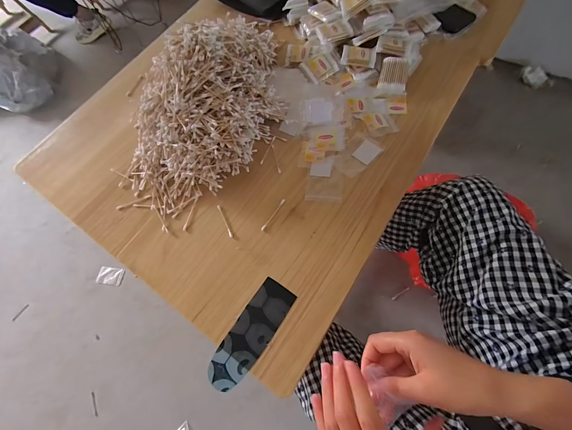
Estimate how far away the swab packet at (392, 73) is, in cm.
54.9
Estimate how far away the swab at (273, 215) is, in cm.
47.6
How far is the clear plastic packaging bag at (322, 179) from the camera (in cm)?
49.3
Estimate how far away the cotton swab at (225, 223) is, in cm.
48.4
